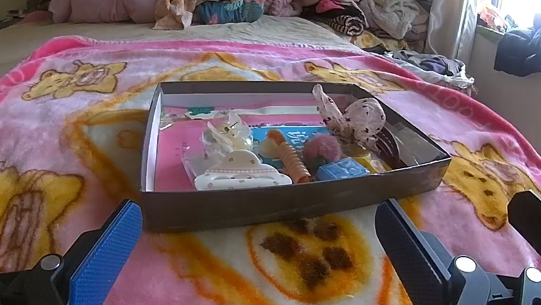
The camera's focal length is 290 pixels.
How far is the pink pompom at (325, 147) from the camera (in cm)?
28.3
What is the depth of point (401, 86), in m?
0.590
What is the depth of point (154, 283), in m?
0.158
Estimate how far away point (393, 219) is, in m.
0.094
